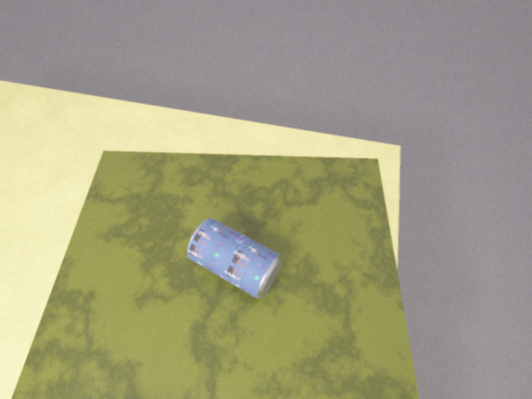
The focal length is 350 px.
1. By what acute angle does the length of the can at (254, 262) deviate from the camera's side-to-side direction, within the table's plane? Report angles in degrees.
30
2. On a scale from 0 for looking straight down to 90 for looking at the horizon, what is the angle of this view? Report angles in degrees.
33
